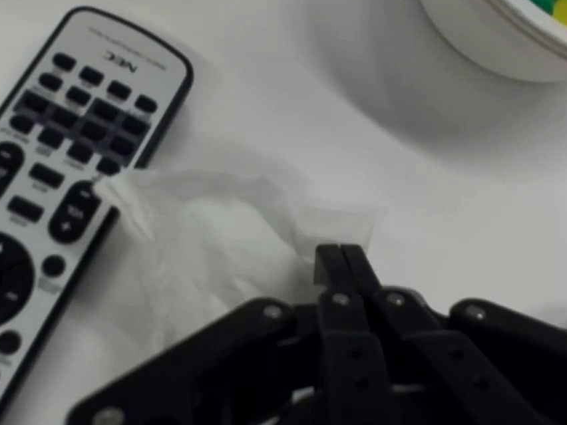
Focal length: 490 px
- Checking: how far is pixel [444, 350] from pixel [66, 226]? (in centimeters)
= 11.6
- In three-dimensional space, how far apart are pixel [520, 145] and pixel [109, 253]? (in centimeters)
= 18.8
- distance camera pixel [444, 350]
(in centimeters)
= 10.0
